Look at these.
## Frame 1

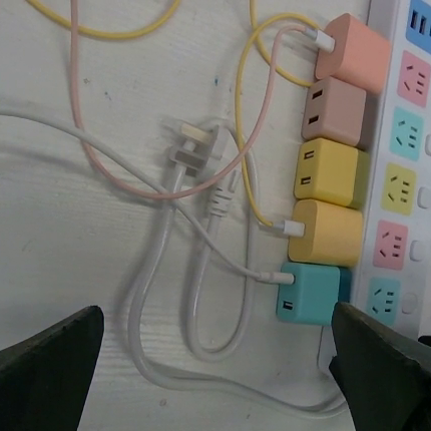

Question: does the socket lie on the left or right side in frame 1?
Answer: Right.

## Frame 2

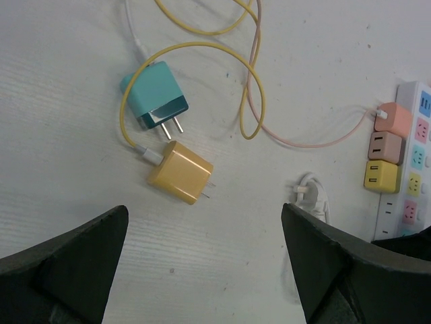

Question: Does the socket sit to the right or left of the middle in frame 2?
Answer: Right.

